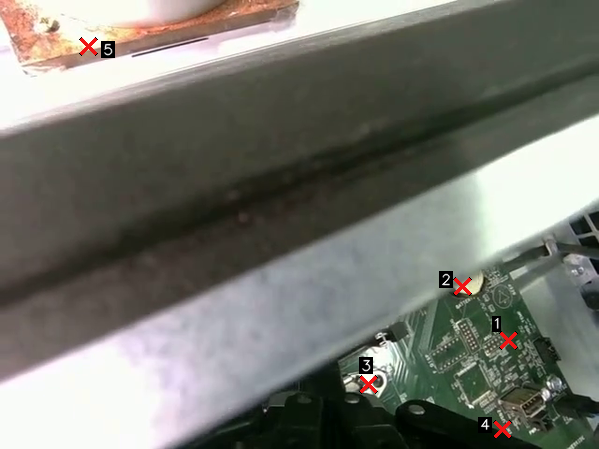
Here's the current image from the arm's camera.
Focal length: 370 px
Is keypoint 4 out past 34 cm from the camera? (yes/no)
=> no
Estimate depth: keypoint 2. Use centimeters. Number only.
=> 18.5
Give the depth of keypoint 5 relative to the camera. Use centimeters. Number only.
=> 19.0
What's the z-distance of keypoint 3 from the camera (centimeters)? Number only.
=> 16.9
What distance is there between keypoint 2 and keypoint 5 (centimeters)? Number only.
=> 22.8
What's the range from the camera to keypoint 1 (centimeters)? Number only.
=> 19.3
